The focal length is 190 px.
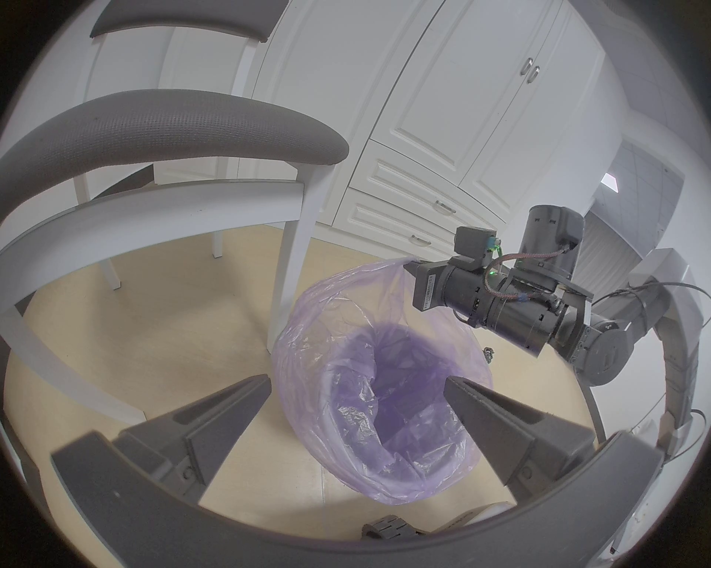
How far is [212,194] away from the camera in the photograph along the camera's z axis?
0.111m

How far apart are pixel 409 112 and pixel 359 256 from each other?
593 millimetres

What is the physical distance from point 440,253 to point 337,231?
20.51 inches

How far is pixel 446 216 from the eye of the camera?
2.467ft

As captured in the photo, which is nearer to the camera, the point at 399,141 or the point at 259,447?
the point at 259,447

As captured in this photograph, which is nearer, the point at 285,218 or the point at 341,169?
the point at 285,218

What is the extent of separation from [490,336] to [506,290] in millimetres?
946

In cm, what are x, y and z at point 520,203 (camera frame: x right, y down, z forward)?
(80.7, -40.0, 70.5)

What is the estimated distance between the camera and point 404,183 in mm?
647

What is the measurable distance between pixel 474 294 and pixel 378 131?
615mm

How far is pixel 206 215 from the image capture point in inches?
4.59

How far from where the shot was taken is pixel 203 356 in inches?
13.17

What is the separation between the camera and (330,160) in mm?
141

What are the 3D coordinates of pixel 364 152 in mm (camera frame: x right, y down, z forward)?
(32, -446, 565)

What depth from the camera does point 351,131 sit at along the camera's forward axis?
20.17 inches

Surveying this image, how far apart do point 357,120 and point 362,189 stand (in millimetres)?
243

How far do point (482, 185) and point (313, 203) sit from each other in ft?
2.663

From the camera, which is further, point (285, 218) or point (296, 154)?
point (285, 218)

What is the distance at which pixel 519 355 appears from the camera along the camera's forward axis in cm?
85.2

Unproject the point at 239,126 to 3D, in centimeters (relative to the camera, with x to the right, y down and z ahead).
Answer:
(-6.6, -9.1, 7.9)

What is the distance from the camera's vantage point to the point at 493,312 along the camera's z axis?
15.8 cm

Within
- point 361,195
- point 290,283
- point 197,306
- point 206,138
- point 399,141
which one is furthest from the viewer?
point 361,195

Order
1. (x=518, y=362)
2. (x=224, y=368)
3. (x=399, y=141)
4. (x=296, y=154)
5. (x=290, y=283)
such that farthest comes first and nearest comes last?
(x=518, y=362), (x=399, y=141), (x=224, y=368), (x=290, y=283), (x=296, y=154)
